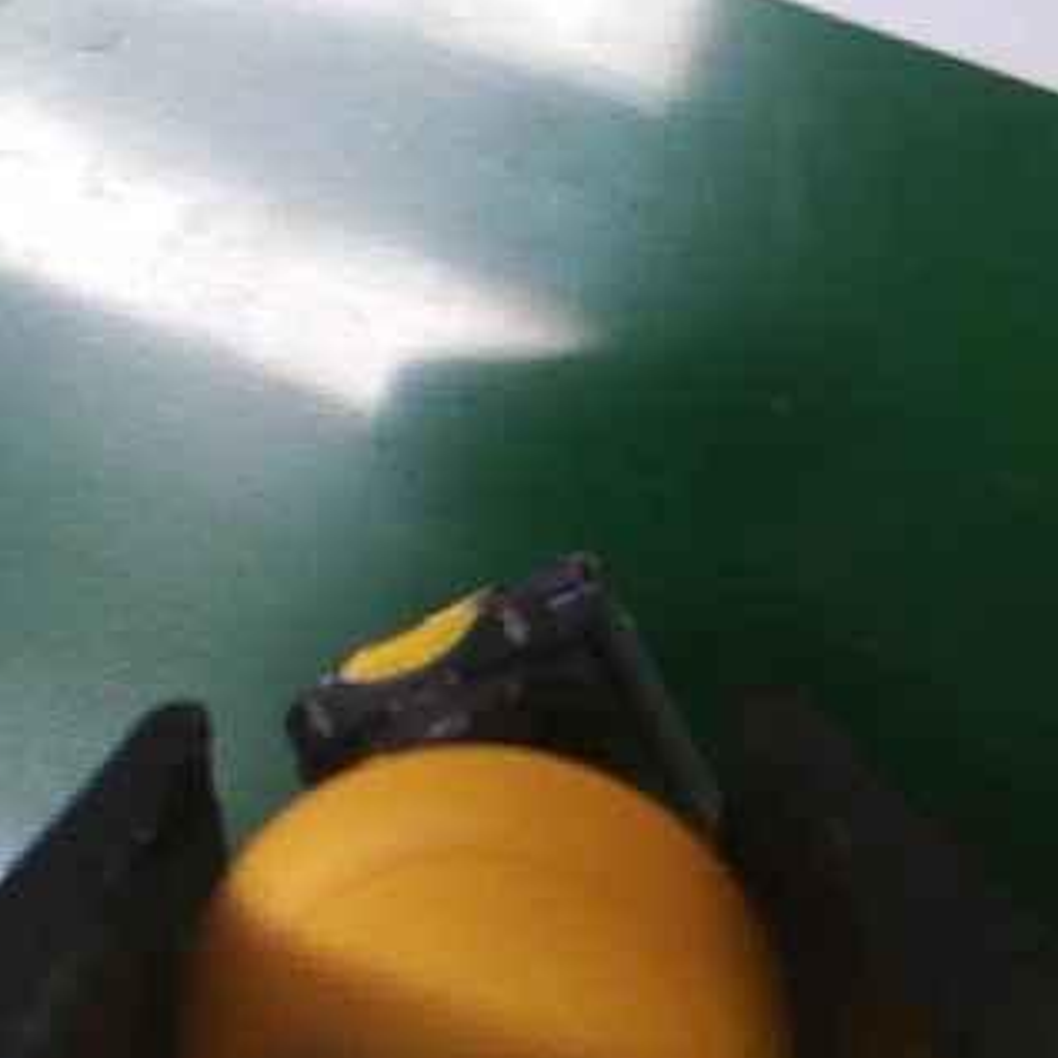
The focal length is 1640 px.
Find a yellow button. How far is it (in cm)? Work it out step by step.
Position in the image: (488, 986)
Edge pixels: (191, 981), (775, 981)
Apparent size = 775 − 191 = 584 px
Actual size ≈ 3.3 cm
Depth = focal length × actual size ÷ apparent size = 1640 × 3.3 ÷ 584 = 9.3 cm
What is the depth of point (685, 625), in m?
0.223
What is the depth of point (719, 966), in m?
0.092
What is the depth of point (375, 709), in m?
0.120
